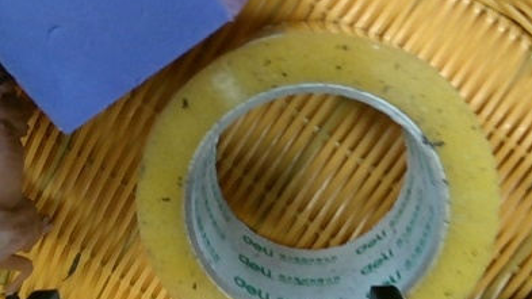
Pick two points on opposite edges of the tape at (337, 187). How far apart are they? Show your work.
Actual size ≈ 10.9 cm
Endpoints: (157, 273), (477, 121)
Size in the image = √((477 − 157)² + (273 − 121)²) = 354 px
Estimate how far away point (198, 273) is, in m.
0.169
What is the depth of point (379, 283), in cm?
17.9
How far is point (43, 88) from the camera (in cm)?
14.4
